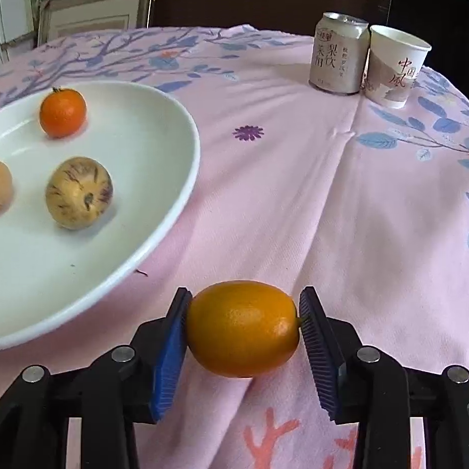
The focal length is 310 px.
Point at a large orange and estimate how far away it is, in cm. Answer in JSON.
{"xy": [240, 325], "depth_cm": 9.7}
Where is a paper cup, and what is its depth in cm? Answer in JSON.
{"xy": [397, 53], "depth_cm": 26.5}
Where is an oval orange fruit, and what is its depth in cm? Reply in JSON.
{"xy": [63, 110], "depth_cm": 21.5}
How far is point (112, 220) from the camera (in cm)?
17.3
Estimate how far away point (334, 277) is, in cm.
15.8
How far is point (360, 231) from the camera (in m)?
0.179
